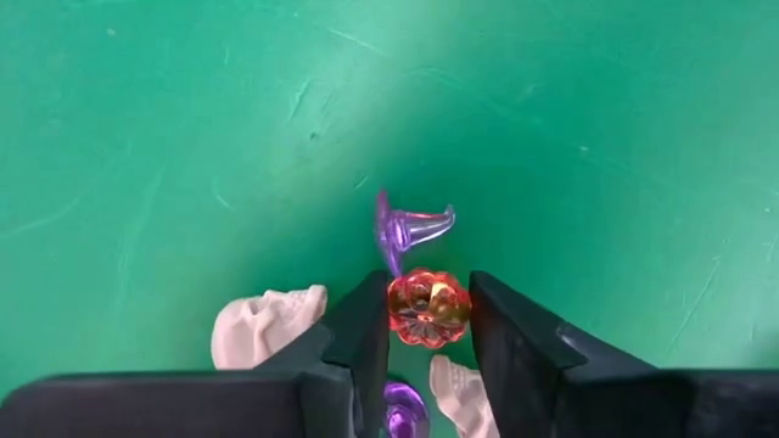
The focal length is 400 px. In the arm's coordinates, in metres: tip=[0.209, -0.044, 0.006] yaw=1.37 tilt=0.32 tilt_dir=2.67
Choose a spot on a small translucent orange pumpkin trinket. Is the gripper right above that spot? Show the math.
Small translucent orange pumpkin trinket: at (427, 308)
Where the gripper would land: (429, 291)
Gap right in the picture: about -0.002 m
Gap up in the picture: about -0.001 m
Picture right, in the arm's axes = (cos(yaw), sin(yaw)) = (cos(1.37), sin(1.37)) = (0.199, 0.980)
Picture up, in the arm's axes = (-sin(yaw), cos(yaw)) = (-0.980, 0.199)
Move = gap right * picture right + gap up * picture up = -0.002 * (0.199, 0.980) + (-0.001) * (-0.980, 0.199) = (0.001, -0.002) m
Target = tip + move = (0.209, -0.044) + (0.001, -0.002) = (0.210, -0.046) m
Distance to move = sqrt(0.001^2 + (-0.002)^2) = 0.002 m
Lined up (within 0.02 m)? 0.002 < 0.02, so yes
